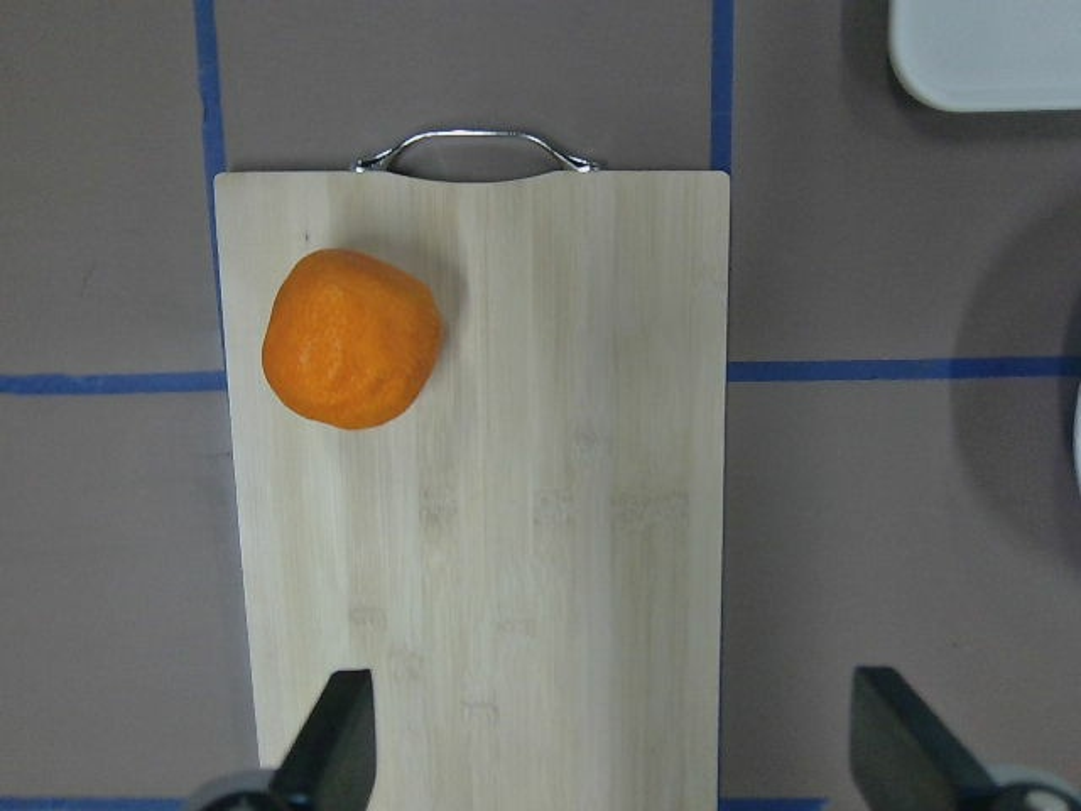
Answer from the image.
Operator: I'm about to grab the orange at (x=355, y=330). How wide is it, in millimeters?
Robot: 68 millimeters
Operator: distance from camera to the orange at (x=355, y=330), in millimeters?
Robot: 306 millimeters
